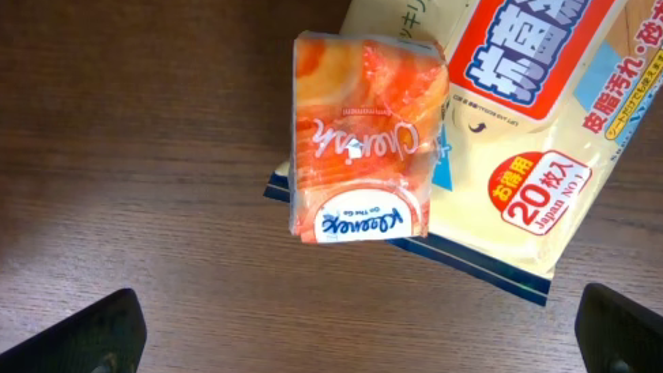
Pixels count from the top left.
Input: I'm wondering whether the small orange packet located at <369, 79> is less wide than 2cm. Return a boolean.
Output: False
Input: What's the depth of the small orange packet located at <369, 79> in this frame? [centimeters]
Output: 15cm from the camera.
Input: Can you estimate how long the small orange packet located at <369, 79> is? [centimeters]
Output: Roughly 7cm.
